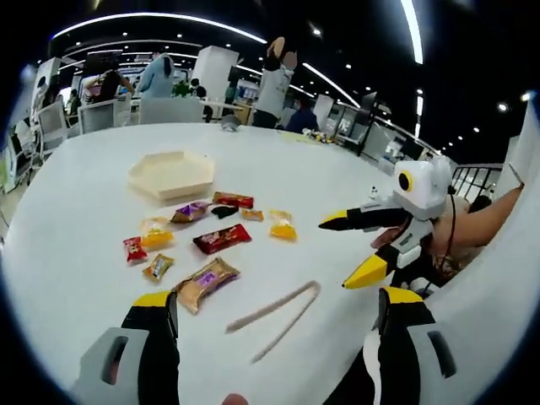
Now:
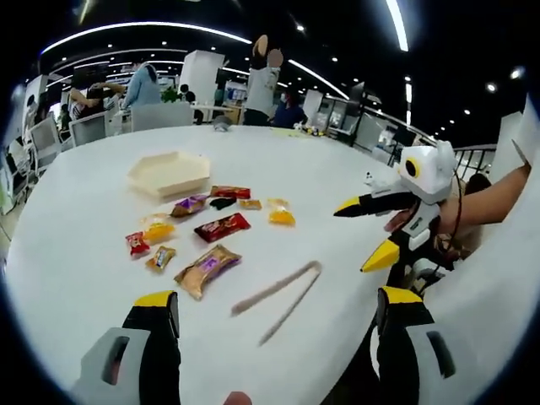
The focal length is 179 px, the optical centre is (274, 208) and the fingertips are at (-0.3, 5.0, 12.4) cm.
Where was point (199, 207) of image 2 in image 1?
[200, 214]
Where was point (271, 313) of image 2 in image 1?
[265, 334]
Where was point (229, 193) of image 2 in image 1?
[231, 201]
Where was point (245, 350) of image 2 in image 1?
[238, 366]
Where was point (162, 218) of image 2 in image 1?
[161, 224]
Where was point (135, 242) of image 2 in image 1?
[132, 248]
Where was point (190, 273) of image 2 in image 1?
[187, 287]
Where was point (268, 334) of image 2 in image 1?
[262, 353]
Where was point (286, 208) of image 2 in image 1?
[289, 222]
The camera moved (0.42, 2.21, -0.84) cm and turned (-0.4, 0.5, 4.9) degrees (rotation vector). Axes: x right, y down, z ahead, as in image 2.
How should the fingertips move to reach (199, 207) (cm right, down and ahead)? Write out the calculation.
Same point in image 1: (200, 214)
Lens distortion: too large to triangulate
Depth by eye ≈ 29.6 cm
Right of the camera ≈ -13.2 cm
Down from the camera ≈ -0.2 cm
From the fingertips = (right, down, depth) - fingertips = (-13.2, -0.2, 29.6) - (-0.3, 5.0, 12.4) = (-12.9, -5.2, 17.2) cm
Between the fingers? no
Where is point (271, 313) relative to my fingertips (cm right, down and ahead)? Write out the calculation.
Same point in image 1: (265, 334)
Lens distortion: too large to triangulate
Depth by eye ≈ 17.9 cm
Right of the camera ≈ -0.4 cm
Down from the camera ≈ 11.9 cm
From the fingertips = (right, down, depth) - fingertips = (-0.4, 11.9, 17.9) - (-0.3, 5.0, 12.4) = (-0.1, 6.9, 5.5) cm
Between the fingers? no
